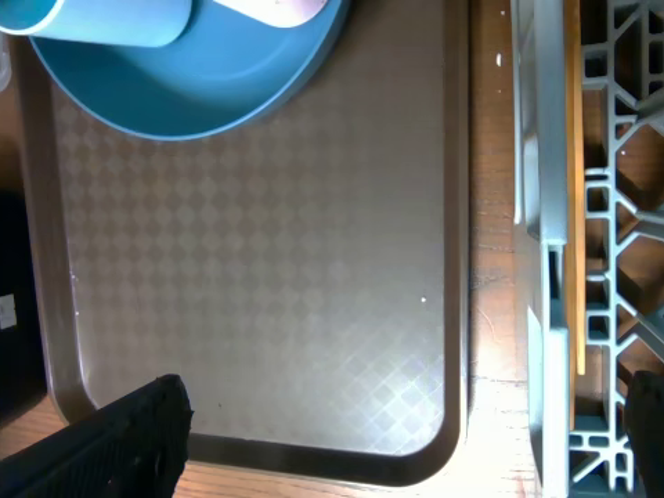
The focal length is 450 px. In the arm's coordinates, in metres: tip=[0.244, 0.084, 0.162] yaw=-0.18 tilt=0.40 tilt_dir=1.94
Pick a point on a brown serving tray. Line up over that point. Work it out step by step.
Brown serving tray: at (252, 251)
Going straight down, the gripper lands at: (460, 283)
Offset right in the image ~ -0.134 m
Offset up in the image ~ 0.013 m
Image right, in the arm's axes = (cos(yaw), sin(yaw)) = (cos(-0.18), sin(-0.18)) = (0.984, -0.179)
Image up, in the arm's axes = (-sin(yaw), cos(yaw)) = (0.179, 0.984)
Move = offset right * image right + offset up * image up = -0.134 * (0.984, -0.179) + 0.013 * (0.179, 0.984) = (-0.130, 0.037) m
New position = tip + move = (0.244, 0.084) + (-0.130, 0.037) = (0.114, 0.121) m
Length of the move = sqrt((-0.130)**2 + 0.037**2) = 0.135 m
Lined up before moving (within 0.02 m)? 0.135 >= 0.02, so no
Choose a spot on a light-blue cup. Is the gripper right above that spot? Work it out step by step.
Light-blue cup: at (139, 22)
Going straight down, the gripper lands at: (460, 283)
Offset right in the image ~ -0.173 m
Offset up in the image ~ 0.141 m
Image right, in the arm's axes = (cos(yaw), sin(yaw)) = (cos(-0.18), sin(-0.18)) = (0.984, -0.179)
Image up, in the arm's axes = (-sin(yaw), cos(yaw)) = (0.179, 0.984)
Move = offset right * image right + offset up * image up = -0.173 * (0.984, -0.179) + 0.141 * (0.179, 0.984) = (-0.145, 0.170) m
New position = tip + move = (0.244, 0.084) + (-0.145, 0.170) = (0.099, 0.254) m
Length of the move = sqrt((-0.145)**2 + 0.170**2) = 0.223 m
Lined up (within 0.02 m)? 0.223 >= 0.02, so no
